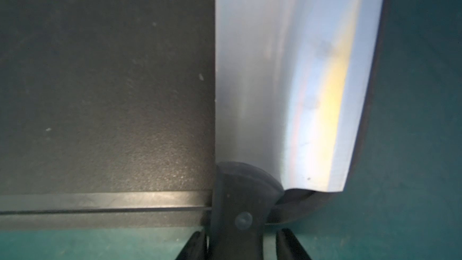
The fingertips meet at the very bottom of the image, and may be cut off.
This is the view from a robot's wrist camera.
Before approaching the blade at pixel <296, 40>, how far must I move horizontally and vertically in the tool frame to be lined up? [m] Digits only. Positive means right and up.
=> 0.020, 0.092
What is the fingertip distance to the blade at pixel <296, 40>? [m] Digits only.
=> 0.097
